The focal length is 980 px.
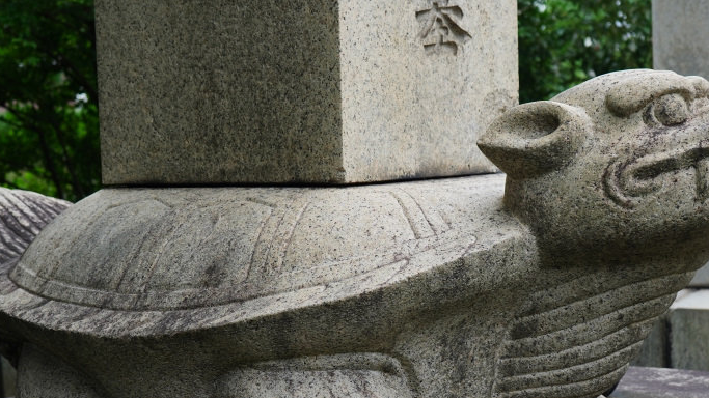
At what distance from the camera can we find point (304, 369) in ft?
8.34

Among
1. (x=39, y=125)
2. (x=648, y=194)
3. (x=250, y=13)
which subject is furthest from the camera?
(x=39, y=125)

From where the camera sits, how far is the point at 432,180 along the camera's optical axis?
303 cm

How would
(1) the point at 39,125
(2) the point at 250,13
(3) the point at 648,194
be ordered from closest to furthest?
(3) the point at 648,194, (2) the point at 250,13, (1) the point at 39,125

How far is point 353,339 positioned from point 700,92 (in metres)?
1.15

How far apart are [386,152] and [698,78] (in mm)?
902

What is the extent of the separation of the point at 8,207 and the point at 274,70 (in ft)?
5.06

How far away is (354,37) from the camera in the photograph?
2803mm

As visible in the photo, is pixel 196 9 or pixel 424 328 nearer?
pixel 424 328

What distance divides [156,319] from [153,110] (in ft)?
2.85

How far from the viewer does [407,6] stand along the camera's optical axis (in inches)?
118

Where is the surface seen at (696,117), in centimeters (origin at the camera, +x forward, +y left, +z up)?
(255, -89, 21)

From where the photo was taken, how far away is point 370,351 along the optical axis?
8.35 ft

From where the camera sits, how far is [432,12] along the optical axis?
309 centimetres

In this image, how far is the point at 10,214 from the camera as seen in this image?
3.83 metres

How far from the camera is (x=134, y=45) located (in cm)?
322

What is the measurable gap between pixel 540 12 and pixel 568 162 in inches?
233

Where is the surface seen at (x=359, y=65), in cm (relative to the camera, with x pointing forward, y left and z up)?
(282, -2, 38)

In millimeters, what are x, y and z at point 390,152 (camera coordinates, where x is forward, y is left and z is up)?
(2944, -109, 138)

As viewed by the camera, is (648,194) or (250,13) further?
(250,13)

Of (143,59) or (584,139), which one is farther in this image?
(143,59)

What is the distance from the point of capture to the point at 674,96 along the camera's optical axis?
257 cm

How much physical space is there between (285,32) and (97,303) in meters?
0.94
